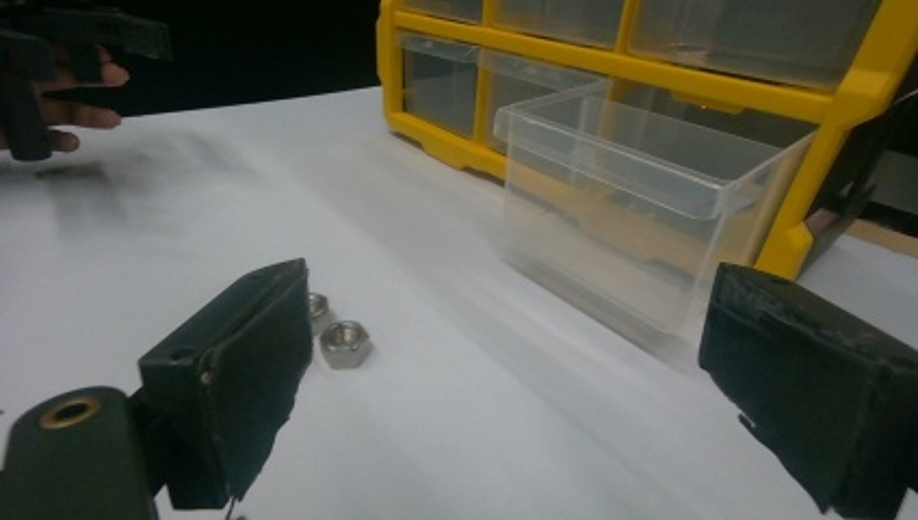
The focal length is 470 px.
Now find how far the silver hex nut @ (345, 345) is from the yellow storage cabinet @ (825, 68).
Around 10.2 in.
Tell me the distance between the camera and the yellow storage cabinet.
Around 8.6 in.
